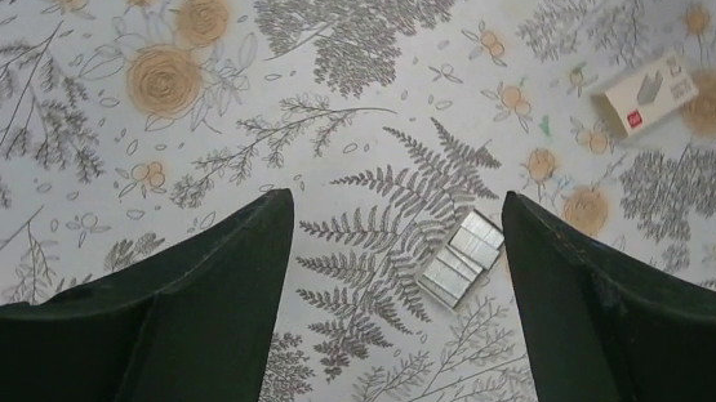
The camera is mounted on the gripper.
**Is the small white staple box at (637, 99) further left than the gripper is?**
no

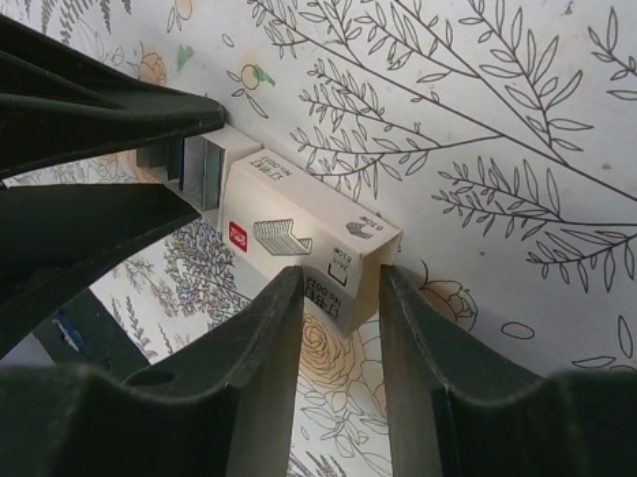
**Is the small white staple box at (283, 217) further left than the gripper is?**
yes

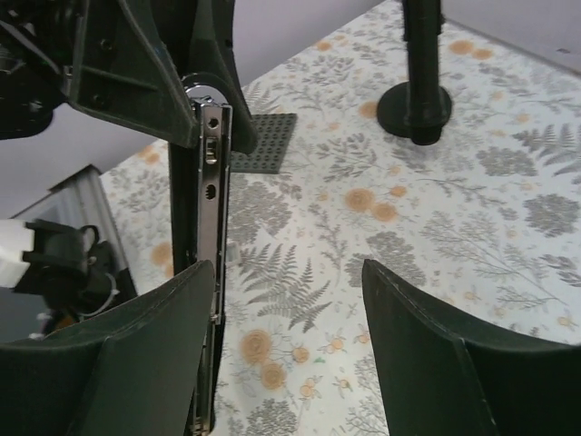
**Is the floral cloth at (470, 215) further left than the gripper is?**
no

